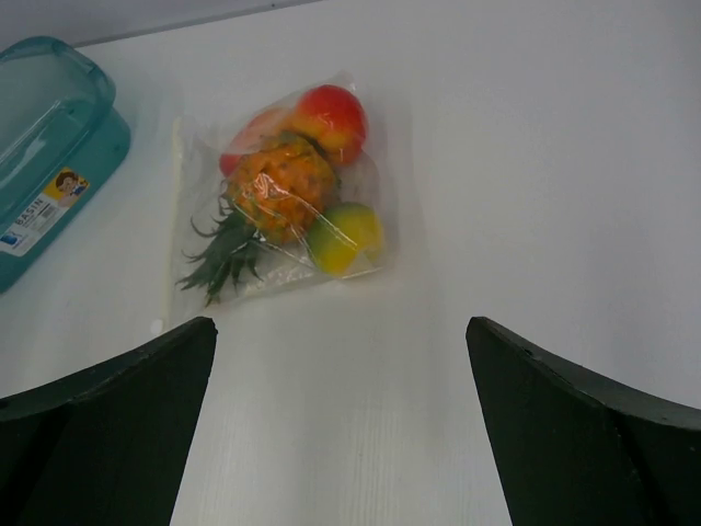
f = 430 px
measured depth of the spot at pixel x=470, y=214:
43 centimetres
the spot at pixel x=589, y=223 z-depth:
40 centimetres
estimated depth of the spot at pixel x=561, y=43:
47 centimetres
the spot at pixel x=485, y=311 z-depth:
39 centimetres
